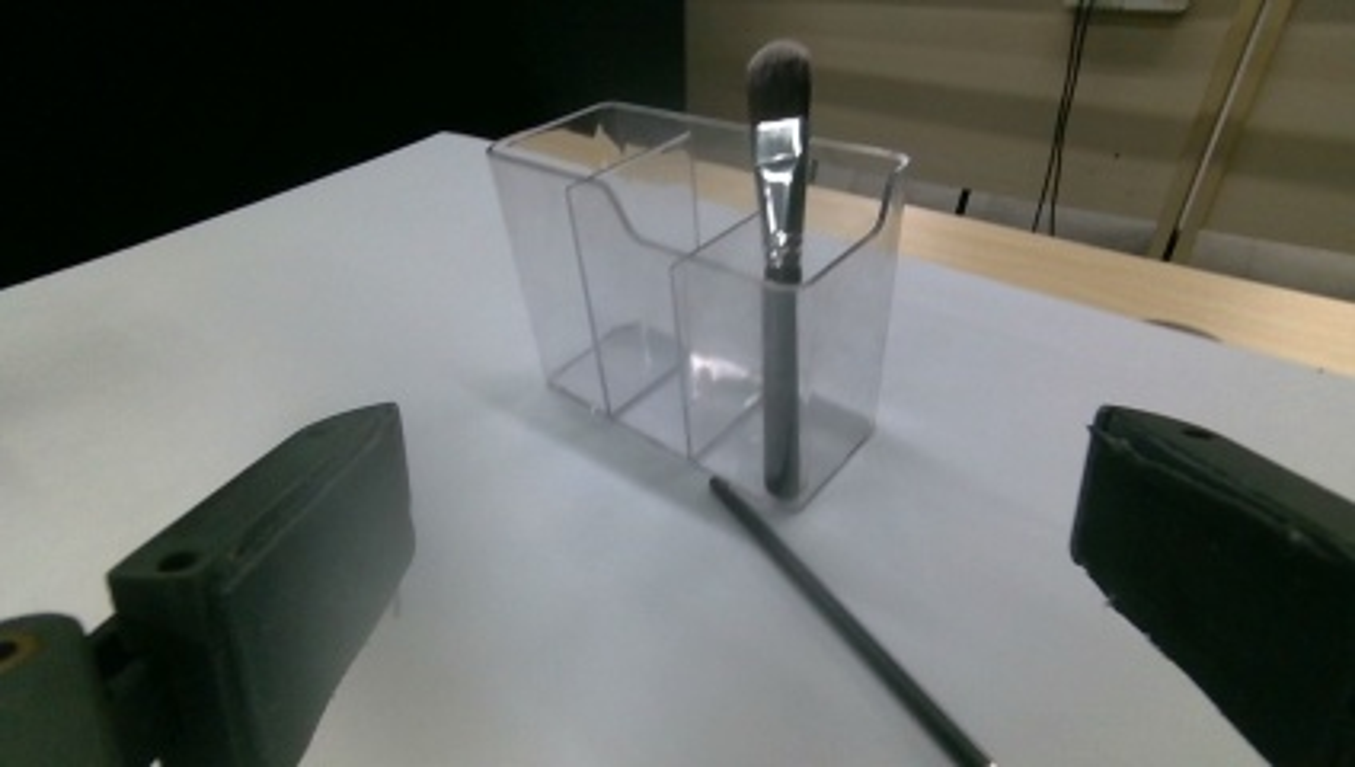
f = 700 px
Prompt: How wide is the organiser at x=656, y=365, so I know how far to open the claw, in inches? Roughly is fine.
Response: Around 5 inches across.

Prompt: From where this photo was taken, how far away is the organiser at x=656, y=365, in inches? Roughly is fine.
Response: I'd estimate 9 inches.

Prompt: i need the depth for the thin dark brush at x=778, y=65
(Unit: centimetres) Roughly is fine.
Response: 21 centimetres from the camera.

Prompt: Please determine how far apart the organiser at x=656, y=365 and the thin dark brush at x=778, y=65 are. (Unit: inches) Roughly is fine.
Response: It comes to 4 inches.

